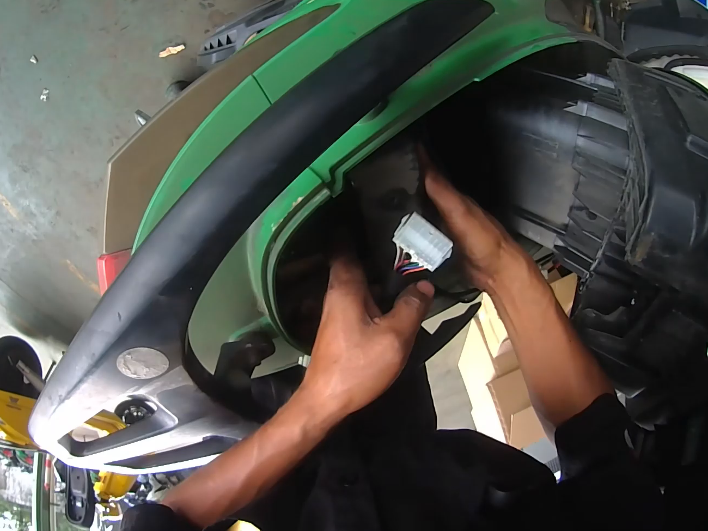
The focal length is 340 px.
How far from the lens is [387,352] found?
0.201 meters

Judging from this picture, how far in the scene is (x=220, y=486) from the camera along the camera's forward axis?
0.213m

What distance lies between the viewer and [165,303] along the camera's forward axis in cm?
14.1

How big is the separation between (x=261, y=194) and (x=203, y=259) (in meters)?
0.040

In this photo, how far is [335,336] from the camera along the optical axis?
0.215 m

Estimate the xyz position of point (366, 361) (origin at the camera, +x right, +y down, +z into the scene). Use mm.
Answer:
(9, 59, 202)

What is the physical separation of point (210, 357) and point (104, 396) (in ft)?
0.385

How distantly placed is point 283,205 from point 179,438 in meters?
0.220

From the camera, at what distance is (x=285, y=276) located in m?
0.289

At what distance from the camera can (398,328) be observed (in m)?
0.207

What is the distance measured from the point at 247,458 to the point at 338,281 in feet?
0.503

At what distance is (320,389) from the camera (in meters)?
0.211

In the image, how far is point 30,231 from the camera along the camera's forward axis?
3.038ft

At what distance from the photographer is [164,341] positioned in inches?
6.01

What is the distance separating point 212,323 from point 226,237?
0.144 m

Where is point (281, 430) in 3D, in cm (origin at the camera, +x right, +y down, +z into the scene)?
(-4.7, 11.8, 21.4)

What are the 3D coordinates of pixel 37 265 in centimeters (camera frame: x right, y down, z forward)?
(-146.6, 1.8, 104.5)
